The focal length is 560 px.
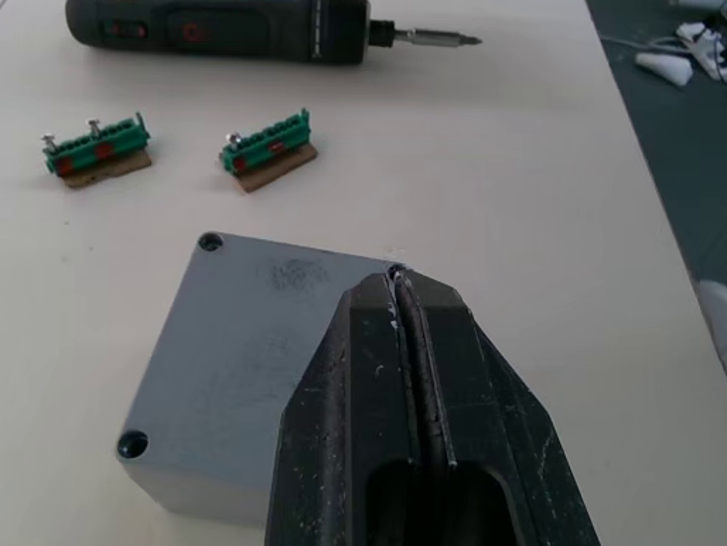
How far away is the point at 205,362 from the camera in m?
0.152

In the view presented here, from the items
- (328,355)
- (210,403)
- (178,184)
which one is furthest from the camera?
(178,184)

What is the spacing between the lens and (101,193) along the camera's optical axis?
0.255 m

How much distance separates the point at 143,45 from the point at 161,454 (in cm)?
24.9

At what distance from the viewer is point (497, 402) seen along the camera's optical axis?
66 millimetres

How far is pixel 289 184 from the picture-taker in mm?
271

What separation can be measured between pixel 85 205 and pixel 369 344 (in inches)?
8.90

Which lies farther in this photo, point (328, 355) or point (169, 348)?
point (169, 348)

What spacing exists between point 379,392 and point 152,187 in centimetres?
22.8

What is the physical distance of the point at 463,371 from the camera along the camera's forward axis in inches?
2.66

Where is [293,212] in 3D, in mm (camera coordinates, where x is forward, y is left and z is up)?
(261, 33, 29)

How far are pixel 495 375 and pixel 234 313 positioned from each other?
0.106 metres

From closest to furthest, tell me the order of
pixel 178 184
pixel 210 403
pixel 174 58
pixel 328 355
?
pixel 328 355, pixel 210 403, pixel 178 184, pixel 174 58

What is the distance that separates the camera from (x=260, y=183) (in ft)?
0.859

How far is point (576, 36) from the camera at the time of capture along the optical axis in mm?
374

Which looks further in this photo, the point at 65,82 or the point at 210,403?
the point at 65,82

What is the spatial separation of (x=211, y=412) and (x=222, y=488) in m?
0.019

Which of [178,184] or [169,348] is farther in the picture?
[178,184]

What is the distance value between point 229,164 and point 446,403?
0.697 feet

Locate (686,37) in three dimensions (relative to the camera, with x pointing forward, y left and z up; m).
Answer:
(1.383, -0.809, 0.590)

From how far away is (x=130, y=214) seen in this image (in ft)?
0.821

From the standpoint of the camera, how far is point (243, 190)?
26.0cm

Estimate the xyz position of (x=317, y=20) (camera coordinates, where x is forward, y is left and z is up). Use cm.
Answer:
(29.1, 2.5, 13.6)
